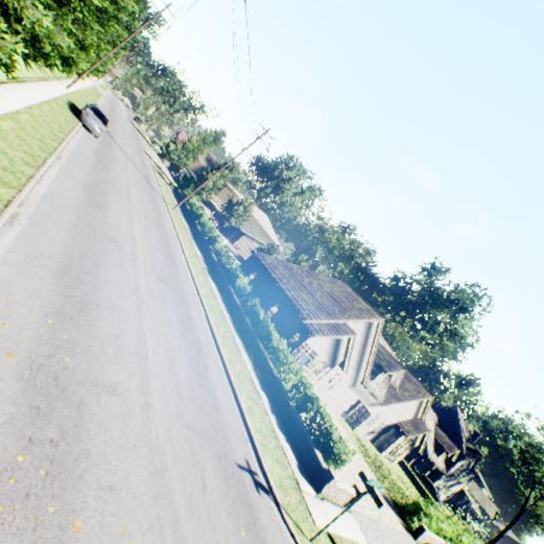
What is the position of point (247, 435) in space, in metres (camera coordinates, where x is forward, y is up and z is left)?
(11.17, -5.37, 0.77)

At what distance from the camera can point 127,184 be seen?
23.4m

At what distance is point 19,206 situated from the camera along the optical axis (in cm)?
937

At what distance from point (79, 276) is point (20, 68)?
18249 mm

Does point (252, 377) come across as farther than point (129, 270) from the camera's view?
Yes

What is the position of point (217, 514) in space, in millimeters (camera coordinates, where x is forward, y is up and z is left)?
(7206, -5070, 1127)

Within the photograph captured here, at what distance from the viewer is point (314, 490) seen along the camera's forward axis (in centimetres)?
1232

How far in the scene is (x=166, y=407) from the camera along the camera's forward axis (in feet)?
27.6

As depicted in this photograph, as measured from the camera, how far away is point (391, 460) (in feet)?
117

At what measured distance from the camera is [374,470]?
2477 cm

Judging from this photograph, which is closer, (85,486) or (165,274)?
(85,486)

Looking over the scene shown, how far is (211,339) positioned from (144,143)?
5661cm

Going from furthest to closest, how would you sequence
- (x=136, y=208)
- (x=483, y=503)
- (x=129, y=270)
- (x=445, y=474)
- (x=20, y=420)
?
(x=483, y=503), (x=445, y=474), (x=136, y=208), (x=129, y=270), (x=20, y=420)

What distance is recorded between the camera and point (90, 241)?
11.5 metres

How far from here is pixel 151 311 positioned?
1171 cm

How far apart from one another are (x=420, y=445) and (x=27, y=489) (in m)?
39.6

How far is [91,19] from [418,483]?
169 ft

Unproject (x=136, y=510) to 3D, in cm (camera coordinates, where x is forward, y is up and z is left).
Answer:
(564, -386, 220)

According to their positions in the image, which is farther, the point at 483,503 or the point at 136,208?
the point at 483,503

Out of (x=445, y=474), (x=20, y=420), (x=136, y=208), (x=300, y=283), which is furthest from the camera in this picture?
(x=445, y=474)

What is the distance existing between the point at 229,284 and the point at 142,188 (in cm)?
1096

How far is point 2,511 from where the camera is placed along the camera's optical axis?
4.14m

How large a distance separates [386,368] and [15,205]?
2786 centimetres
